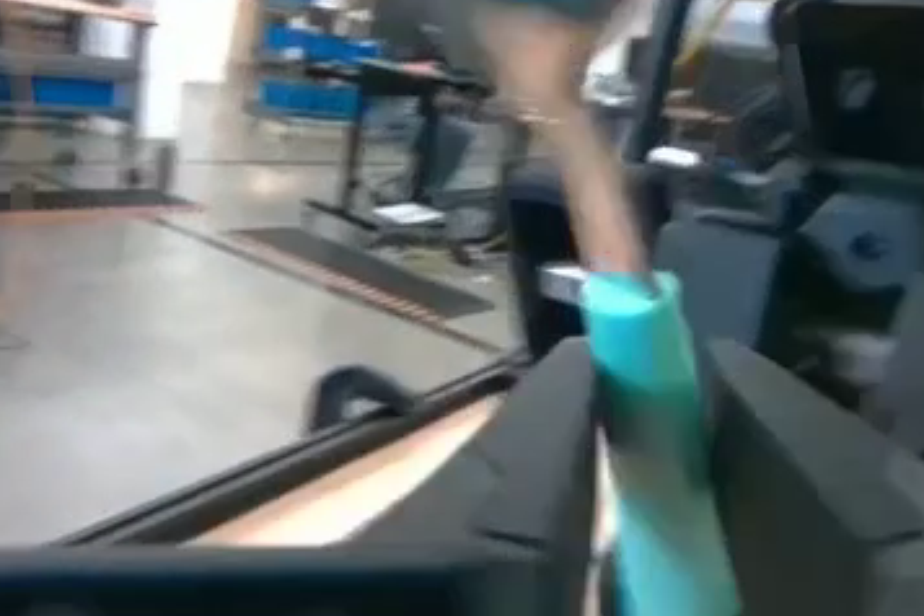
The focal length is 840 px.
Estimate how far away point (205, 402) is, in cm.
246.7
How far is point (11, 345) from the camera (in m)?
2.568
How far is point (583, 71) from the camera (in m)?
0.094
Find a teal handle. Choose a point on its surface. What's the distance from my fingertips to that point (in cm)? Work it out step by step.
Where the fingertips would meet: at (654, 374), depth ≈ 11.0 cm
Teal handle: at (669, 534), depth ≈ 9.9 cm
Forward = object depth − fingertip depth = 9.9 − 11.0 = -1.1 cm
Right of the fingertips ≈ 0.1 cm
Down from the fingertips ≈ 1.7 cm
Distance = √(forward² + right² + down²) = √((-1.1)² + 0.1² + 1.7²) = 2.0 cm
